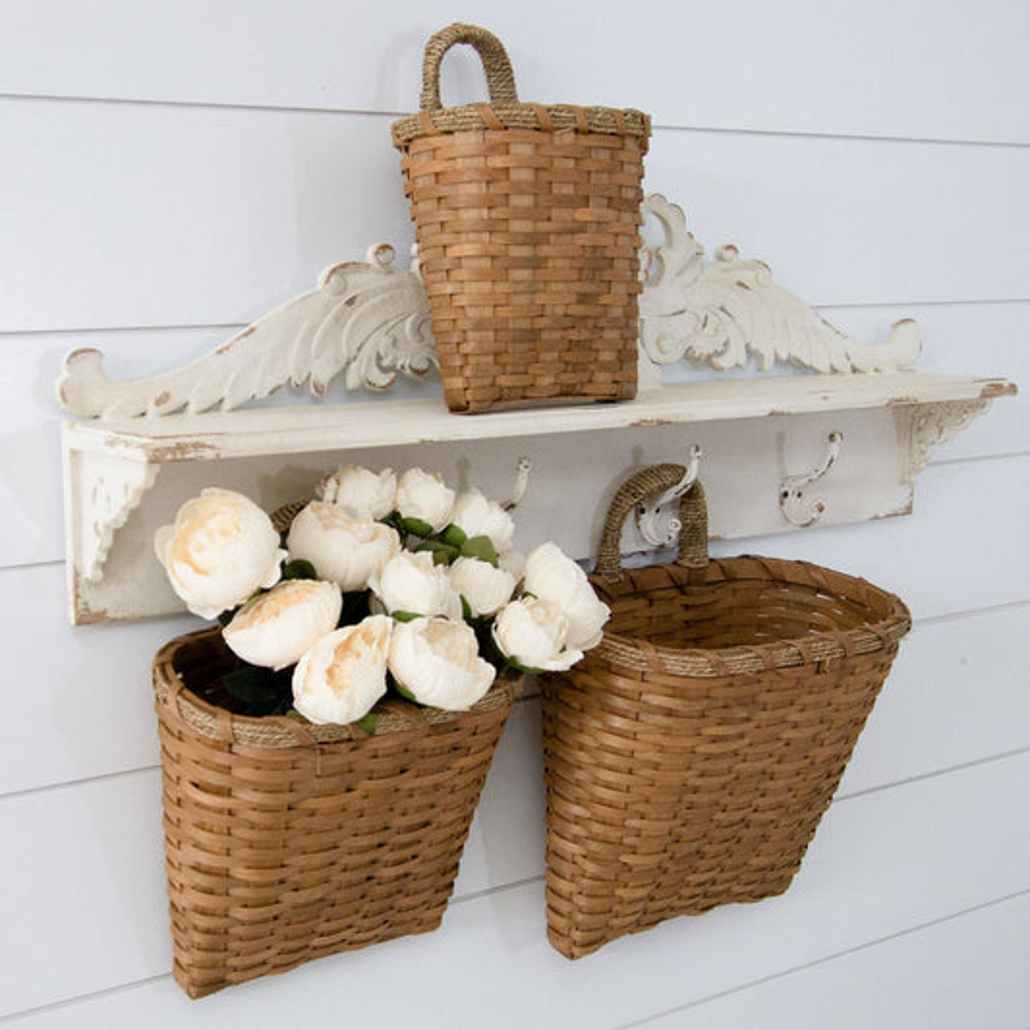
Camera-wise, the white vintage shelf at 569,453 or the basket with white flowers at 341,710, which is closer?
the basket with white flowers
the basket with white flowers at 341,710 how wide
0.27 m
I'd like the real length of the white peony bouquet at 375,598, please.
0.34 m
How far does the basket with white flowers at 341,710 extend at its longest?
0.45 m
